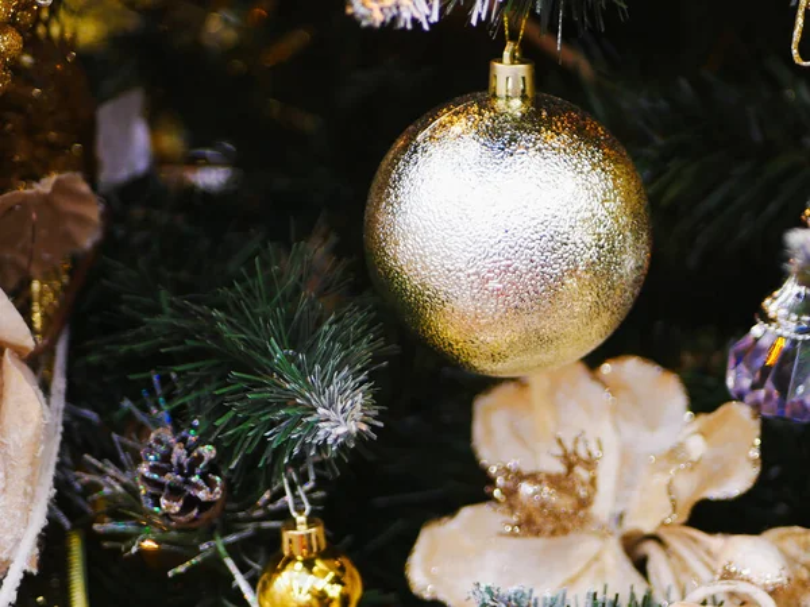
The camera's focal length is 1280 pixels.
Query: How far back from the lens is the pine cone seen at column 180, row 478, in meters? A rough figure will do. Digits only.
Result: 0.28
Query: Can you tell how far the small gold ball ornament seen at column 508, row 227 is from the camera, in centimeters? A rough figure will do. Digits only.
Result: 27
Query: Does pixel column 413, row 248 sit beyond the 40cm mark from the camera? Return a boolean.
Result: False
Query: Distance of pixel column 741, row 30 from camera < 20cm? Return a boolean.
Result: False
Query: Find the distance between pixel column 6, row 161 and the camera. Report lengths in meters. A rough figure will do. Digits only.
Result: 0.30
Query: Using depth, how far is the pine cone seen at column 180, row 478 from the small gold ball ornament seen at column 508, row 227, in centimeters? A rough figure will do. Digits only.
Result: 9
